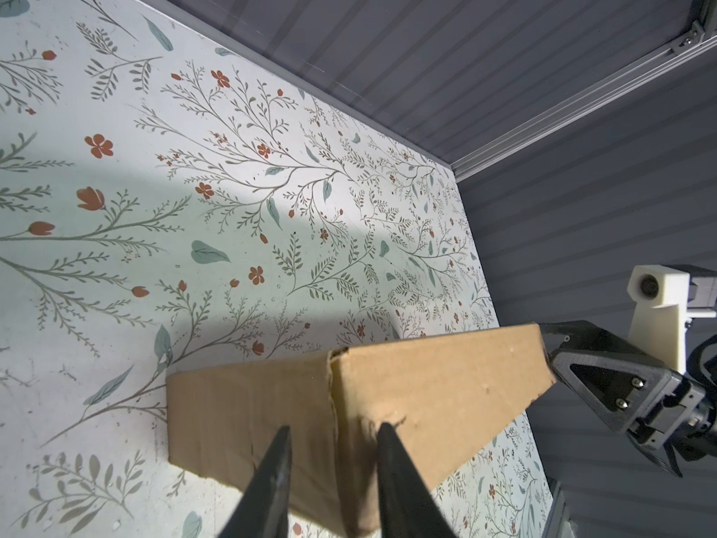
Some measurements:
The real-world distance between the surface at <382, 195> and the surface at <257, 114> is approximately 220 millimeters.
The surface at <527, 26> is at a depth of 466 millimeters.
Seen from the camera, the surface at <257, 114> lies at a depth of 323 millimeters.
